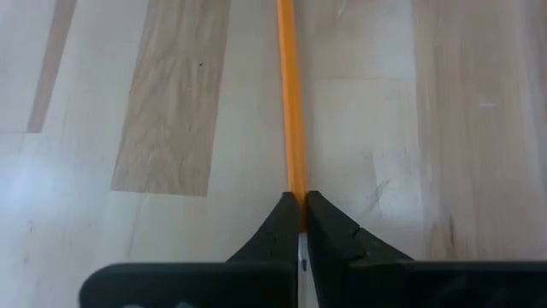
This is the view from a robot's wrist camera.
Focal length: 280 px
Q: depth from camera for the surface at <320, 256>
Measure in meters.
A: 0.078 meters
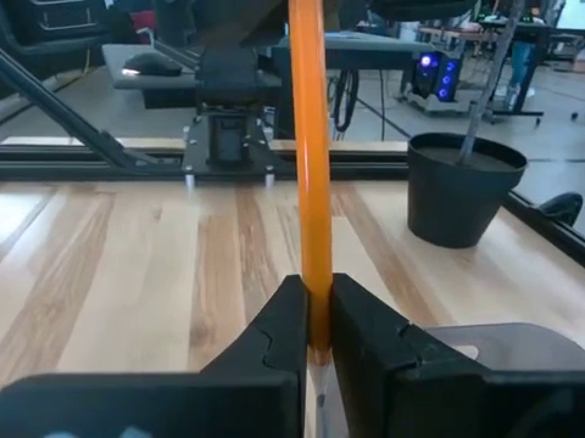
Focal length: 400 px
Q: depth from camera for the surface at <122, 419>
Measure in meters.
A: 0.036 meters
